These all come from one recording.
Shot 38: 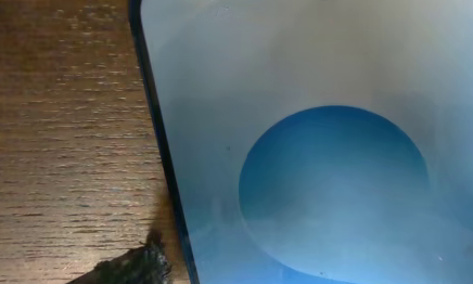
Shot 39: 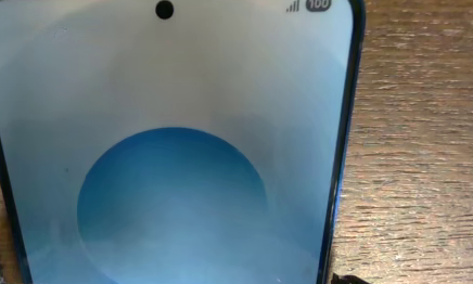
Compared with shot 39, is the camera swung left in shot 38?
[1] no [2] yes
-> 2
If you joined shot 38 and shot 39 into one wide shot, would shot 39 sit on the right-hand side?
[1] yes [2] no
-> 1
